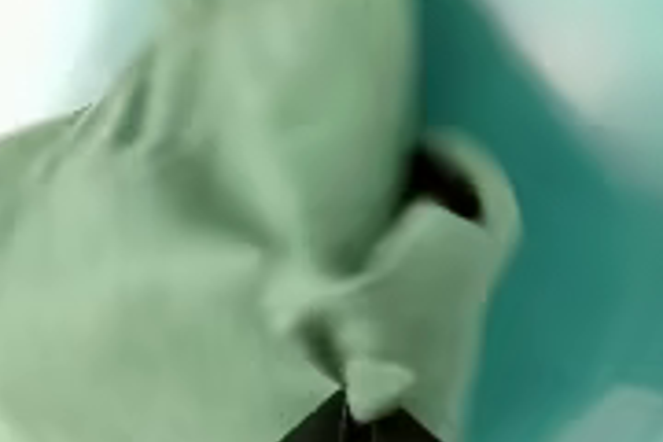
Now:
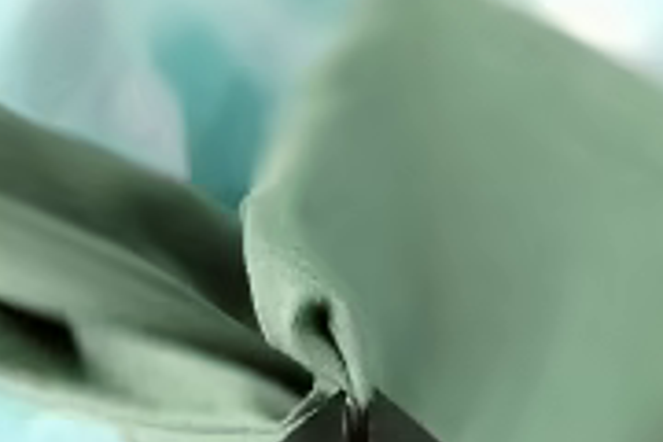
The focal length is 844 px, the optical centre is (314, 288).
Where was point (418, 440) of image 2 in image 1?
on the gripper
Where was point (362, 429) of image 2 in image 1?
on the gripper
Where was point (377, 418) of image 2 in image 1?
on the gripper
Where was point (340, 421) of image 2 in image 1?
on the gripper
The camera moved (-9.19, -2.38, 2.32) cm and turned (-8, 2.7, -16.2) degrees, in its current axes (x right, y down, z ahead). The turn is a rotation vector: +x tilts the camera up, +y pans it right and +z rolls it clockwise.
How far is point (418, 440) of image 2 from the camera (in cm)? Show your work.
In image 1: it moves with the camera, so can't triangulate
Depth by eye ~ 13.9 cm
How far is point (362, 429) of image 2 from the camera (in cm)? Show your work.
In image 1: it moves with the camera, so can't triangulate
Depth by eye ~ 15.2 cm
